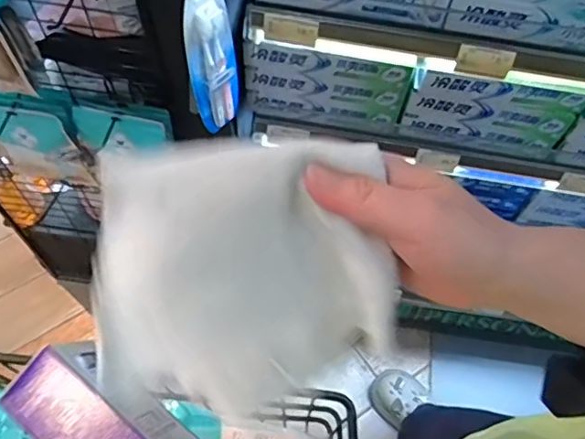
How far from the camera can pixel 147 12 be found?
2.210 ft

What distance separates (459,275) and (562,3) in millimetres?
510

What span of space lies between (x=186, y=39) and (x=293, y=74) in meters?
0.196

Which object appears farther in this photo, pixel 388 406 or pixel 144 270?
pixel 388 406

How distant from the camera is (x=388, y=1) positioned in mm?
667

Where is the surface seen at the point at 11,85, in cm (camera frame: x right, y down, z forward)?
(-34.9, -16.6, 72.4)

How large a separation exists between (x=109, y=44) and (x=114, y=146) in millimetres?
148

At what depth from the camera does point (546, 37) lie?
0.675m

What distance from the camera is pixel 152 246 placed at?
276 mm

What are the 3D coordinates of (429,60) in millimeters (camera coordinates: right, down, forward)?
(176, -204, 731)

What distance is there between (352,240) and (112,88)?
651 mm

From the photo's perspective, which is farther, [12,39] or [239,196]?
[12,39]

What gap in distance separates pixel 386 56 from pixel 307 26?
0.370 ft

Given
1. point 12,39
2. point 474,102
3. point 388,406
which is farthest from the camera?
point 388,406

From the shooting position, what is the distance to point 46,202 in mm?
1203

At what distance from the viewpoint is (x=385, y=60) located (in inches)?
29.23

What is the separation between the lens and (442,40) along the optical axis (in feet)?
2.305

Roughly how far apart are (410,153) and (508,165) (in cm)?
16.1

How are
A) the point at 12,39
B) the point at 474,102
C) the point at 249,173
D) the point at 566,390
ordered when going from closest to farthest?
the point at 249,173 < the point at 566,390 < the point at 12,39 < the point at 474,102

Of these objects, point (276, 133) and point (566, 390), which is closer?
point (566, 390)

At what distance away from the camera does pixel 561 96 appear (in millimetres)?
763

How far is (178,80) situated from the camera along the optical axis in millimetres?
751

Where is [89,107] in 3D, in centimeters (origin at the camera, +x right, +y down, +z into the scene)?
(-29.0, -16.0, 82.7)
